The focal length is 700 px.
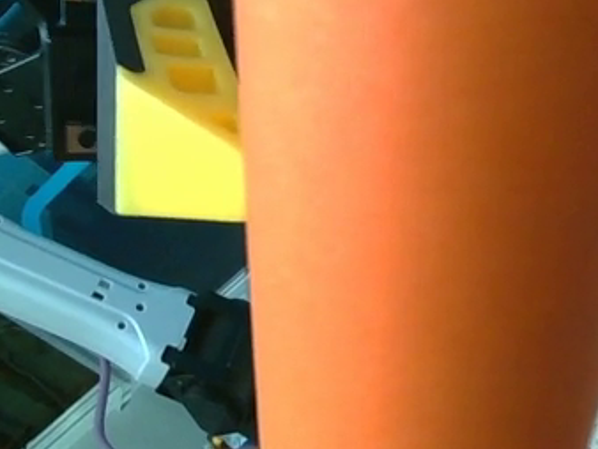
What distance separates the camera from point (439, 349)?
0.135 ft

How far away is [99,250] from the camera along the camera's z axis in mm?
856

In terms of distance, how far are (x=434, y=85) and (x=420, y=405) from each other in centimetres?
2.0

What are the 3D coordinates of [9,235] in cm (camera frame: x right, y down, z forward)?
(-19.9, 0.8, 50.1)

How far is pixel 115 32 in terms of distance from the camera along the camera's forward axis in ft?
0.51

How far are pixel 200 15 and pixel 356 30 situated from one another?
13.8cm

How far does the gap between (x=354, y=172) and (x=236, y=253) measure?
2.768 ft

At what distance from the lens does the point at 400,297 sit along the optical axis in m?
0.04

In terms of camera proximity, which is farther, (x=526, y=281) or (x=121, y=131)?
(x=121, y=131)

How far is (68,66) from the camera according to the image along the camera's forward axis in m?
0.20

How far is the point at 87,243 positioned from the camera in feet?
2.78

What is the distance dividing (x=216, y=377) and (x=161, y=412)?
0.31 m

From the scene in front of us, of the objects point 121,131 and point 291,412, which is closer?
point 291,412

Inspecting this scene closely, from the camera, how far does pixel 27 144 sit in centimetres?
32.3

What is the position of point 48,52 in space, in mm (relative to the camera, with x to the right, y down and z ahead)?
(-69, -48, 200)

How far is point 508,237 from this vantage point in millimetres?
38

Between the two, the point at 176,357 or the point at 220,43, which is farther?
the point at 176,357
